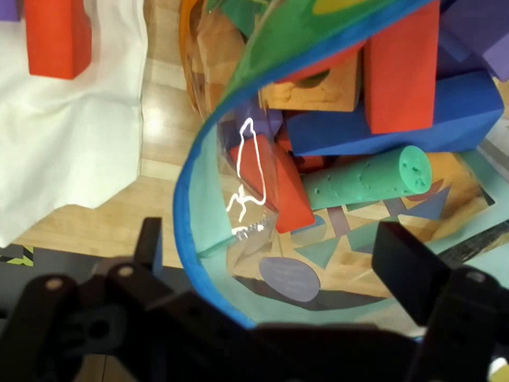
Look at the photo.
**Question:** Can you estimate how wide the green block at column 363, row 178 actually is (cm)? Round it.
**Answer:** About 4 centimeters

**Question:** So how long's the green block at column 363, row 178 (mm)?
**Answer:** About 107 millimeters

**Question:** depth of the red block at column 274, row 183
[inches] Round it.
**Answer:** About 14 inches

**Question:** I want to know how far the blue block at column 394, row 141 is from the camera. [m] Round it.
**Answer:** About 0.30 meters

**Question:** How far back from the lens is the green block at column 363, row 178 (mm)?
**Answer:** About 320 millimeters

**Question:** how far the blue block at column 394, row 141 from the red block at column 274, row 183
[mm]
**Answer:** About 100 millimeters

